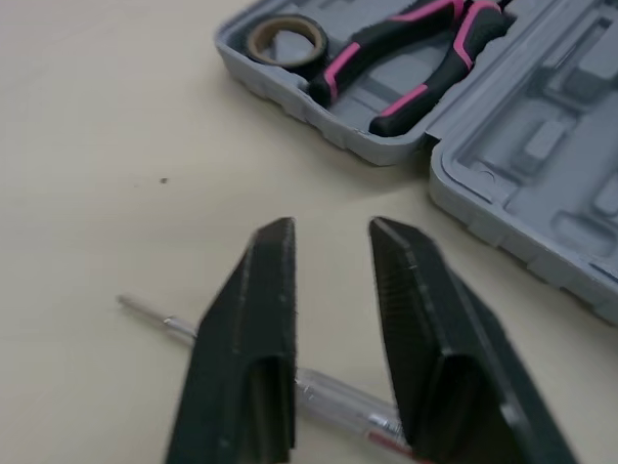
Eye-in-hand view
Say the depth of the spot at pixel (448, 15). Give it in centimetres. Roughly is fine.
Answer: 22 cm
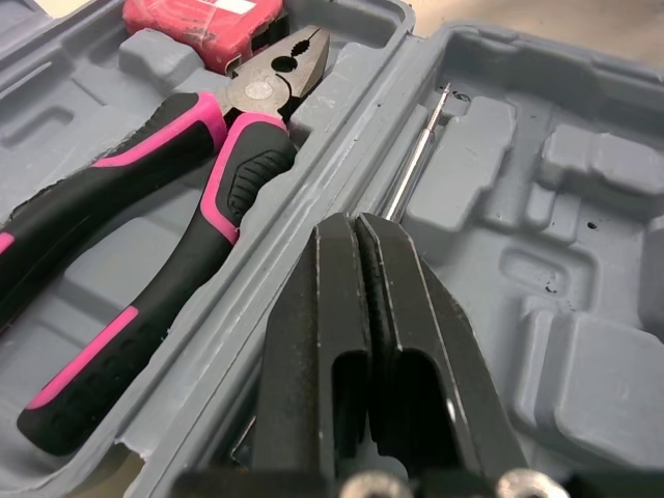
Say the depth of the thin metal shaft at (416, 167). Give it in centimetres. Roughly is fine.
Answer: 13 cm
